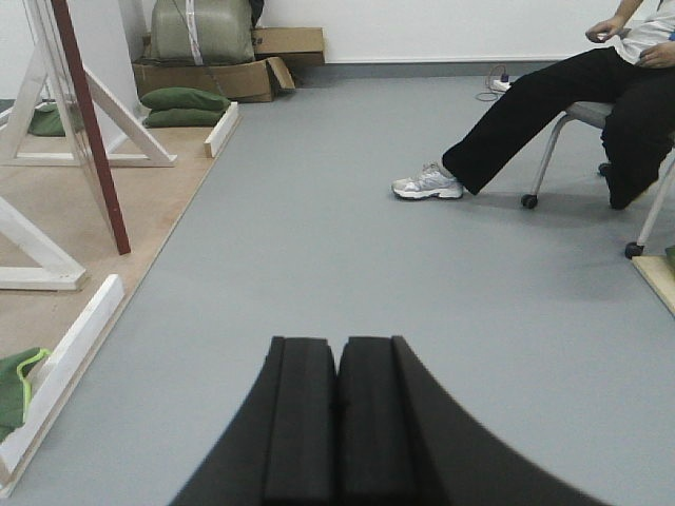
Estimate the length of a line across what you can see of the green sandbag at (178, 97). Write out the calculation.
Real size ≈ 47.0 cm
Edges: (141, 97), (228, 99)
Size in pixels = √((228 - 141)² + (99 - 97)²) = 87 px
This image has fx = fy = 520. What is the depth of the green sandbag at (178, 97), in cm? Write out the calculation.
Distance from the camera = focal length × real size / size in pixels = 520 × 47.0 / 87 = 280.9 cm
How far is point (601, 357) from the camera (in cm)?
136.7
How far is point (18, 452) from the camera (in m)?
1.104
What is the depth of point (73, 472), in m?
1.107
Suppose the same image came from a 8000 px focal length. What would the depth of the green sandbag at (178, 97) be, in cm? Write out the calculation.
Distance from the camera = focal length × real size / size in pixels = 8000 × 47.0 / 87 = 4321.8 cm
